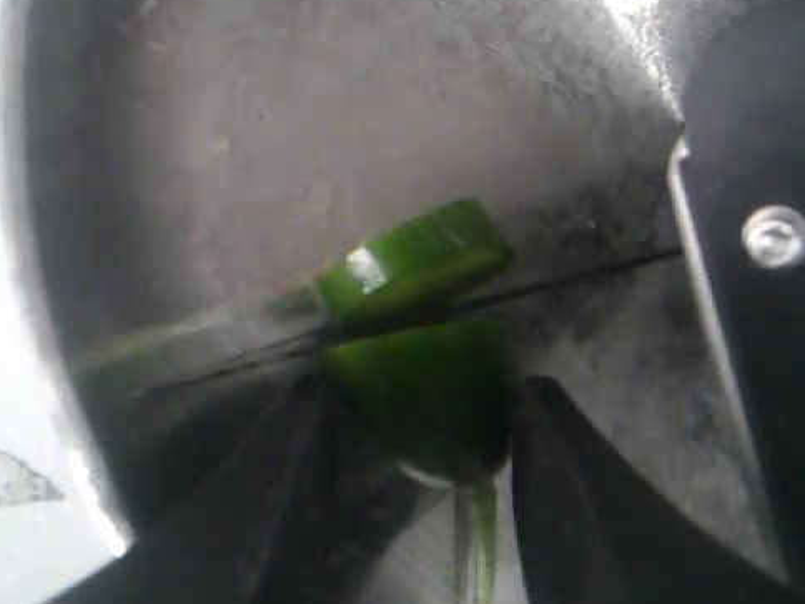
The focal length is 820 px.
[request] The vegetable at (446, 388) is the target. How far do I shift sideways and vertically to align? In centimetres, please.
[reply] 0.2 cm right, 1.0 cm up.
